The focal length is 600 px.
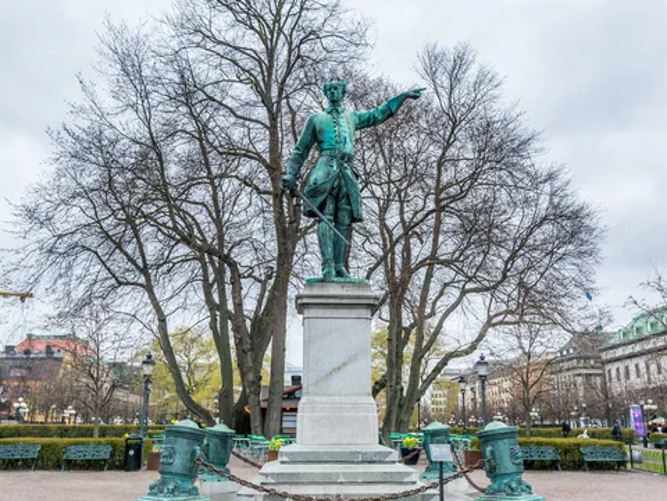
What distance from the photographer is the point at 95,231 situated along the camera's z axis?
19.7 metres

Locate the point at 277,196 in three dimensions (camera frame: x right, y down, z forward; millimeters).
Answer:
(-1895, -1804, 20248)

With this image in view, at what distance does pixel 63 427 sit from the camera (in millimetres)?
39965

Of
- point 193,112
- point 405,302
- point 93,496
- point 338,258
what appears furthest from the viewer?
point 405,302

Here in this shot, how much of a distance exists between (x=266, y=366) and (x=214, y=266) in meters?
31.4

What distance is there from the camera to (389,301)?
74.8 ft

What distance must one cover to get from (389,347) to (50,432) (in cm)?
2729

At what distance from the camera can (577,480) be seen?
17795 millimetres

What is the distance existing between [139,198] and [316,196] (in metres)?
11.7

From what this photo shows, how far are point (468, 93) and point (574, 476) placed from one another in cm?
1389

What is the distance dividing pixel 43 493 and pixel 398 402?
13030mm

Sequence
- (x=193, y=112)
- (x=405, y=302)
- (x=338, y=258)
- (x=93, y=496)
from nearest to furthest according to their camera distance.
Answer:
(x=338, y=258), (x=93, y=496), (x=193, y=112), (x=405, y=302)

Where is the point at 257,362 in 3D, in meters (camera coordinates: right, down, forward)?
(-2.73, 4.03, 21.66)

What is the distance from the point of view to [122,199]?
19833 mm

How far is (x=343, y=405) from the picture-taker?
8526 mm

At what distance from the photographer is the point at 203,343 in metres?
46.0

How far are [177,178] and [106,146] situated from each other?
8.80ft

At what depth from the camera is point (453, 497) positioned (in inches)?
360

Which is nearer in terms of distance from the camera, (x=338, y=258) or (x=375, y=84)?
(x=338, y=258)

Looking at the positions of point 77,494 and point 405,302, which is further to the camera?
point 405,302

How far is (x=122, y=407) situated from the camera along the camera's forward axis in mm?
73705

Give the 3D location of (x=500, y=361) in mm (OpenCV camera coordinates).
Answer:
(8505, 5607, 30448)
